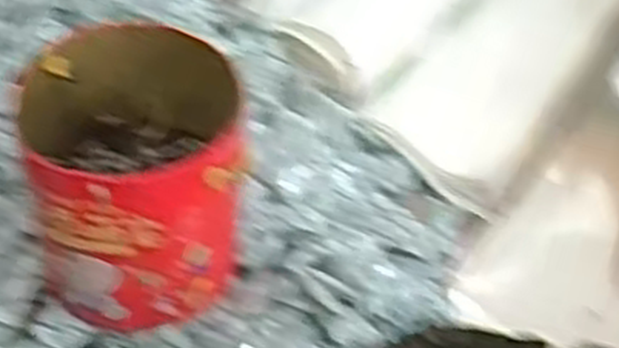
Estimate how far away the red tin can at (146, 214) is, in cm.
79.8
